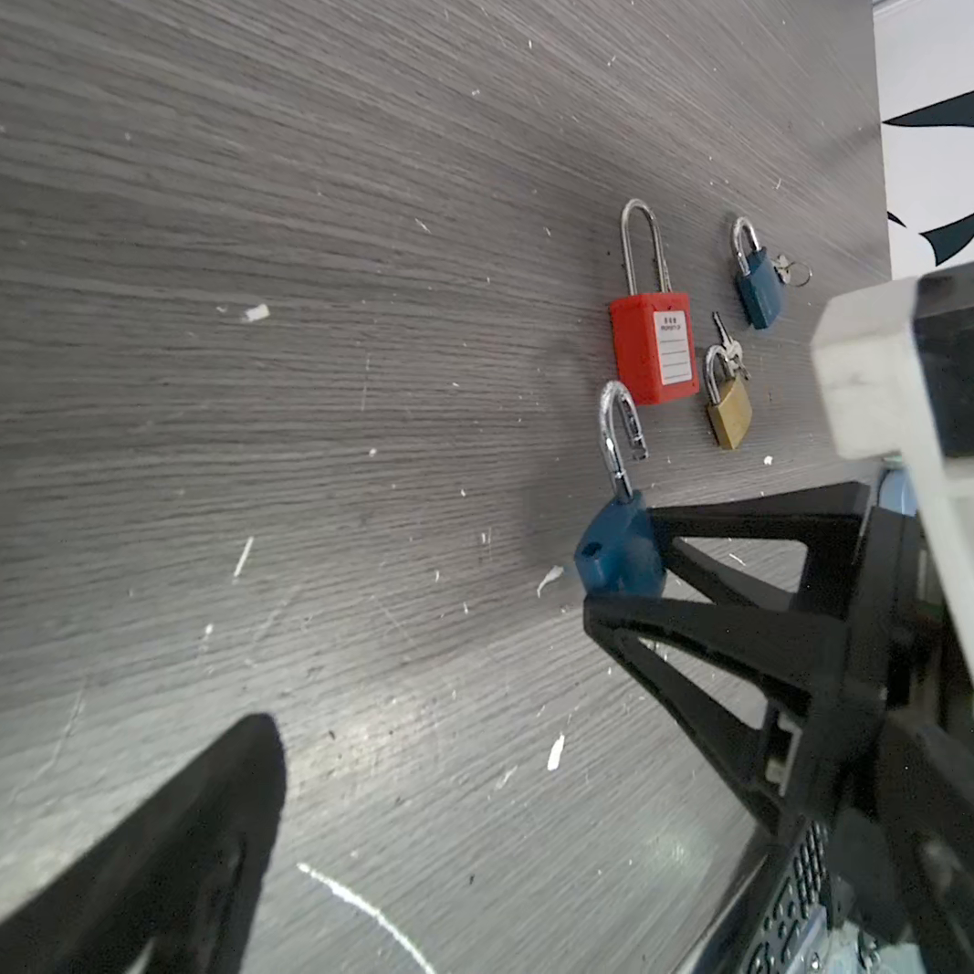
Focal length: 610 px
Question: Swiping the small navy padlock at (x=761, y=283) away from the gripper: right or left, from the camera's view?
(A) right
(B) left
Answer: A

Question: Were the photo printed and hung upside down on a wall, which of the small navy padlock at (x=761, y=283) or the small blue padlock at (x=621, y=565) would be seen nearer the ceiling?
(A) the small blue padlock
(B) the small navy padlock
Answer: A

Question: Suppose a half-photo thumbnail must exclude the brass padlock at (x=730, y=409). Which half, left or right, should it show?
(A) right
(B) left
Answer: B

Question: In a left-right mirrored copy of this photo, which side shows the red lock, left or right?
(A) right
(B) left
Answer: B

Question: With y growing downward, would a filter keeping objects whose y is greater than the y of the red lock keep the small blue padlock at (x=621, y=565)?
(A) no
(B) yes
Answer: B

